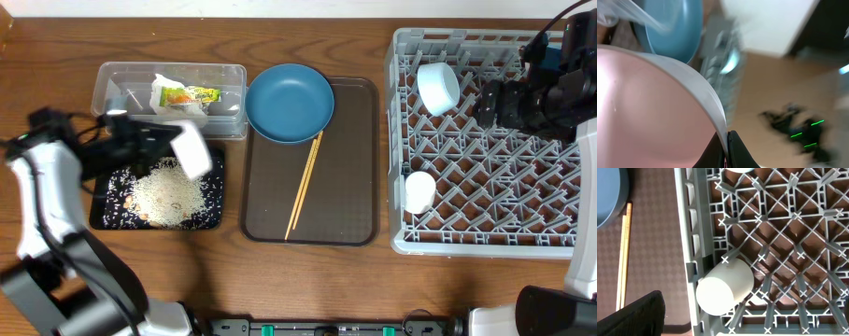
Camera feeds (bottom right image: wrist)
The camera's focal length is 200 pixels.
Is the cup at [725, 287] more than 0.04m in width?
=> Yep
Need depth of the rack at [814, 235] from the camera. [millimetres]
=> 343mm
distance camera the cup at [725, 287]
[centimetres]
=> 27.7cm
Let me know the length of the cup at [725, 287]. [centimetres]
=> 10.2cm
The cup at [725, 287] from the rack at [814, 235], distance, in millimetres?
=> 177mm
